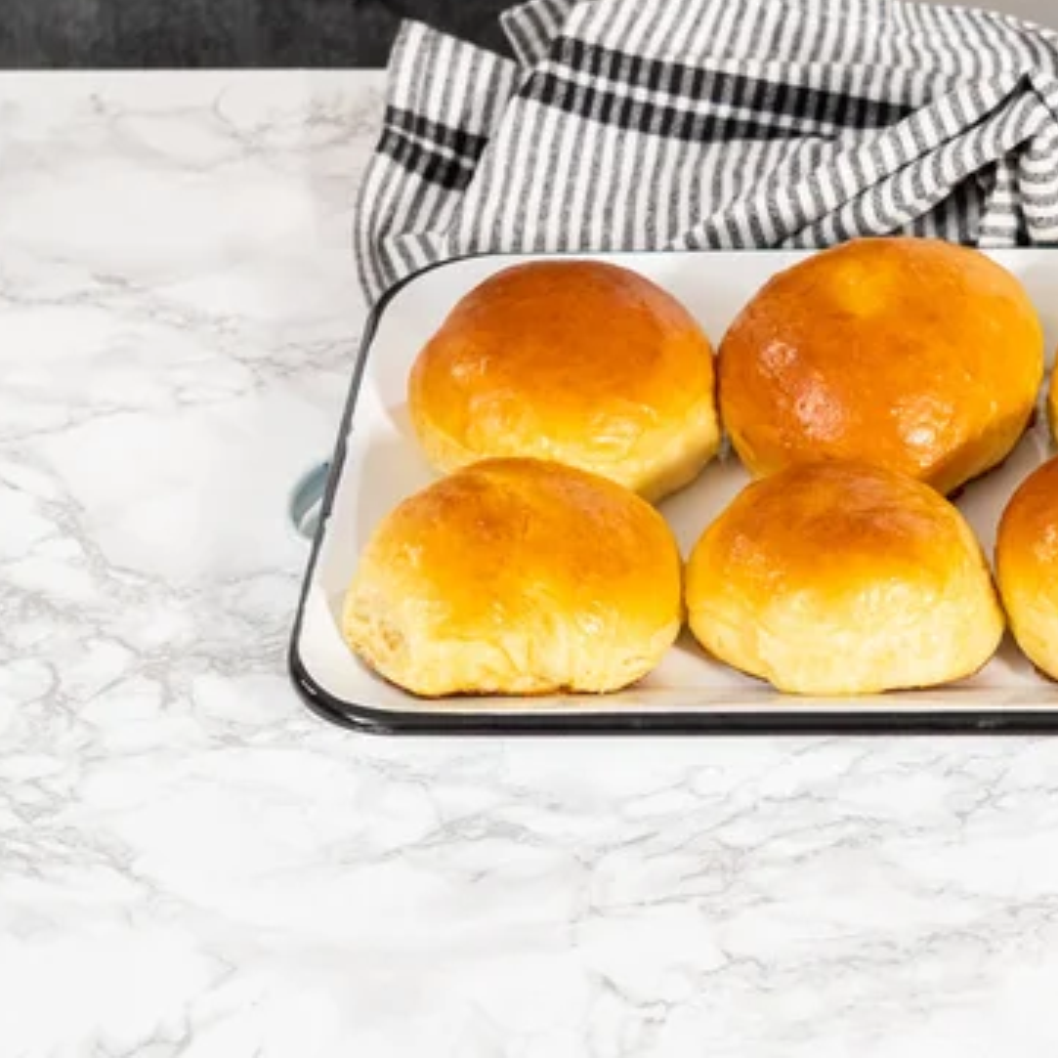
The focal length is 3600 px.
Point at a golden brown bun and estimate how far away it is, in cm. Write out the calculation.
Pixel: (517, 584)
Edges: (344, 602), (678, 572)
Apparent size = sqrt((678 - 344)^2 + (602 - 572)^2) = 335 px
Physical size: about 9.3 cm
Distance from the camera = focal length * physical size / apparent size = 3600 * 9.3 / 335 = 99.9 cm
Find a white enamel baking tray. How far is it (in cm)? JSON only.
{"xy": [1003, 690], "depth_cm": 100.4}
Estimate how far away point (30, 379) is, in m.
1.214
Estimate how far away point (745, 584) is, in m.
0.998
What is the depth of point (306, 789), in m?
1.038
